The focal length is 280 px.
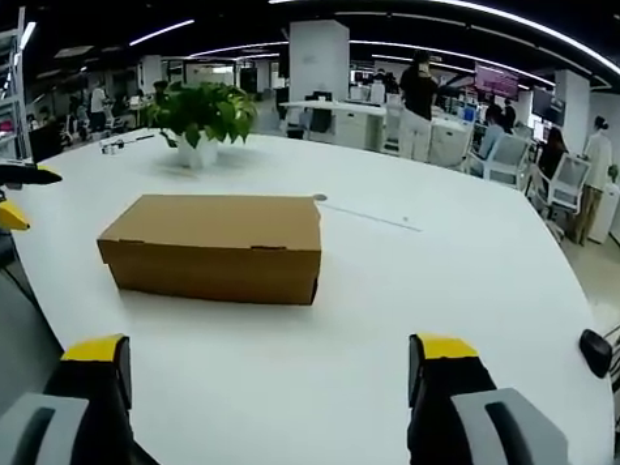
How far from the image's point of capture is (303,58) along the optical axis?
16.698 feet

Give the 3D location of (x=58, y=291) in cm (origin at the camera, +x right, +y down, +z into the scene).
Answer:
(-39.7, 10.5, 29.6)

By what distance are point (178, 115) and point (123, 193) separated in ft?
0.93

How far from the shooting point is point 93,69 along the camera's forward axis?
4.01 metres

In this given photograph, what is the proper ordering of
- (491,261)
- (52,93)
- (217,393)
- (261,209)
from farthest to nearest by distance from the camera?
(52,93), (491,261), (261,209), (217,393)

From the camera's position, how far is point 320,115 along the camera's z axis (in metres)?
4.56

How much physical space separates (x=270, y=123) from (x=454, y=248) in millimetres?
5012

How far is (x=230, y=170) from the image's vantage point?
0.81 meters

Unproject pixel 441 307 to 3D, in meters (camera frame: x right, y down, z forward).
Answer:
(0.197, 0.111, 0.364)

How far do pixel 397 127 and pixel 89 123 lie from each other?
5.82 metres

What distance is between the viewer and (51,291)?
0.29 m

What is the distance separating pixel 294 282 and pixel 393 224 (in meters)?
0.32

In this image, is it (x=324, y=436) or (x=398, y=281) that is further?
(x=398, y=281)

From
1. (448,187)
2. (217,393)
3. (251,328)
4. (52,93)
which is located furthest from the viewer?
(52,93)

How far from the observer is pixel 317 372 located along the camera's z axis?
0.27 metres

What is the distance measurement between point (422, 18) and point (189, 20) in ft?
15.02

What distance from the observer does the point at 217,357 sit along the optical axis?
0.27m

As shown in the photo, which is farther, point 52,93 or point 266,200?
point 52,93

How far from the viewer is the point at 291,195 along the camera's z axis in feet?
2.21

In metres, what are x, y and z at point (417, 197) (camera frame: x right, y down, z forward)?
(0.295, -0.090, 0.710)

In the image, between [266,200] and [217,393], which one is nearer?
[217,393]

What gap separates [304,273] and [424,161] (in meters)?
2.76

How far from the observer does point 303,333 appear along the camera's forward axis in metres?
0.32
